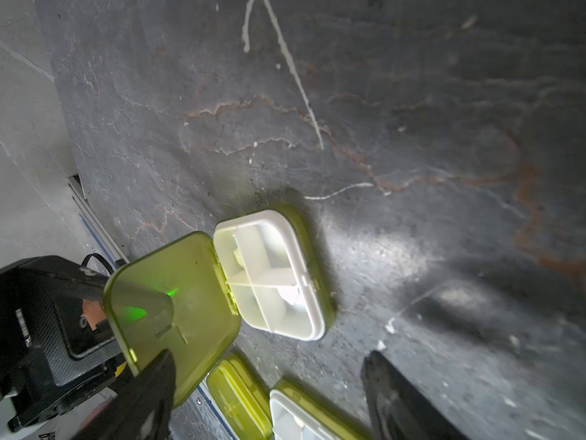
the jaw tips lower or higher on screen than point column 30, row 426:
Higher
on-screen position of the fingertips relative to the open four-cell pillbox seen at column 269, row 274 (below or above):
Below
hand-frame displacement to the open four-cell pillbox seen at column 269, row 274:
Left by 0 cm, up by 1 cm, forward by 4 cm
